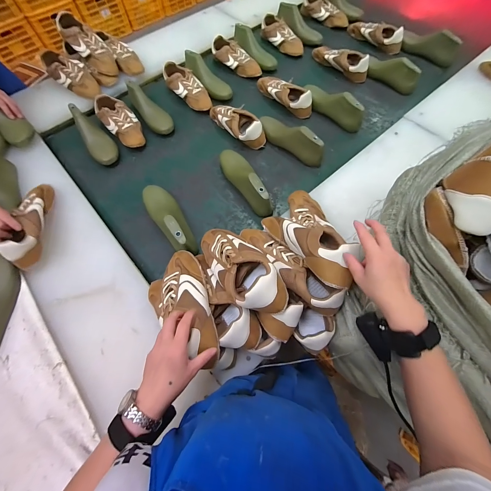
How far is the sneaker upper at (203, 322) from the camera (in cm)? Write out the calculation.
Edges: (179, 251), (204, 367)
Actual size ≈ 24.7 cm
Size in the image = sqrt((204 - 179)^2 + (367 - 251)^2) = 119 px
Focal length ≈ 240 px
Distance = focal length * actual size / size in the image = 240 * 24.7 / 119 = 49.8 cm
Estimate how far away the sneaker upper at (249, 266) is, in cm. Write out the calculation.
Edges: (215, 229), (275, 313)
Actual size ≈ 21.6 cm
Size in the image = sqrt((275 - 215)^2 + (313 - 229)^2) = 103 px
Distance = focal length * actual size / size in the image = 240 * 21.6 / 103 = 50.3 cm
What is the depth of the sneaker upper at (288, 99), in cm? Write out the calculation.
Edges: (256, 85), (312, 106)
Actual size ≈ 23.2 cm
Size in the image = sqrt((312 - 256)^2 + (106 - 85)^2) = 60 px
Distance = focal length * actual size / size in the image = 240 * 23.2 / 60 = 92.8 cm
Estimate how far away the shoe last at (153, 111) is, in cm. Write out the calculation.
Edges: (126, 84), (173, 131)
Actual size ≈ 25.0 cm
Size in the image = sqrt((173 - 126)^2 + (131 - 84)^2) = 66 px
Distance = focal length * actual size / size in the image = 240 * 25.0 / 66 = 90.9 cm
